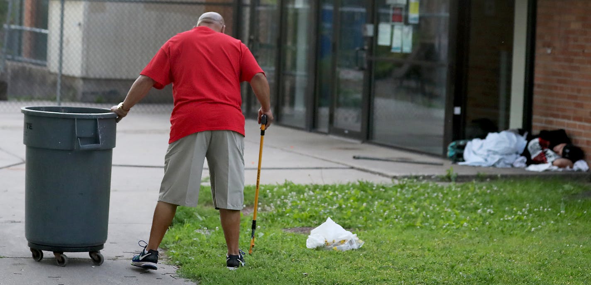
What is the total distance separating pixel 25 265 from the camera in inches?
210

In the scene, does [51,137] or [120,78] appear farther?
[120,78]

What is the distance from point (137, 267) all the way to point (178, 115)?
1051 millimetres

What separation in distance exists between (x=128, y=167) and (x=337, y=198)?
111 inches

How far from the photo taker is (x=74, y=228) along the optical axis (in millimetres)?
5270

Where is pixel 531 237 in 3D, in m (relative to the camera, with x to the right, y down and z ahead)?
(1.91, 0.77, 6.65)

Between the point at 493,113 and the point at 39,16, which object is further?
the point at 39,16

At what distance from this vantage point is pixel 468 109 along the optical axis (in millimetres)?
10711

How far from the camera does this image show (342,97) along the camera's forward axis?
12.9 m

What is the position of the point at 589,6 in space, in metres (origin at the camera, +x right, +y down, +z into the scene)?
(3.54, -1.63, 9.87)

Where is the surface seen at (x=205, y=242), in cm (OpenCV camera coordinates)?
(-66, 74, 607)

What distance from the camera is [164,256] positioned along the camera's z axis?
5859 millimetres

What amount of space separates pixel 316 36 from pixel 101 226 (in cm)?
846

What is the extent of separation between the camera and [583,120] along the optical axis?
9.97 meters

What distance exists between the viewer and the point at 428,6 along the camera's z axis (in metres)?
11.0

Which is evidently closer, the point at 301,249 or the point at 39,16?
the point at 301,249

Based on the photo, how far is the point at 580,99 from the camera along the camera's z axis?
10008 mm

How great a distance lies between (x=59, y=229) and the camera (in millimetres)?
5254

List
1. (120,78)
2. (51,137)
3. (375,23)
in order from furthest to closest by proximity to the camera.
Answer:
(120,78)
(375,23)
(51,137)

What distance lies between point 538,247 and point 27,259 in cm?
371

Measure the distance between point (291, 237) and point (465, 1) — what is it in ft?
17.8

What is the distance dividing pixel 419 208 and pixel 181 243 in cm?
259

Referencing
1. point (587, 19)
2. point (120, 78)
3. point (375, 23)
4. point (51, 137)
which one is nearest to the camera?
point (51, 137)
